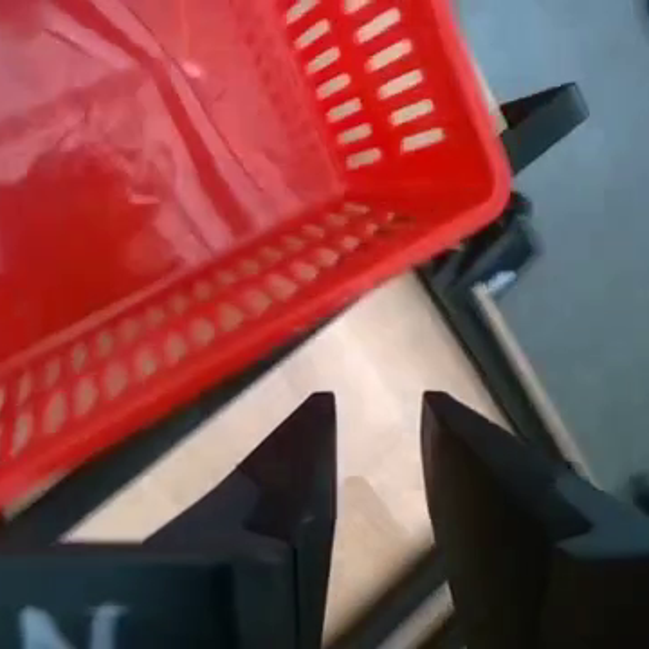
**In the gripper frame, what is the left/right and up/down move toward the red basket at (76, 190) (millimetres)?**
left by 120mm; up by 19mm

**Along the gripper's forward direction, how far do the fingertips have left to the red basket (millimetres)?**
about 177mm

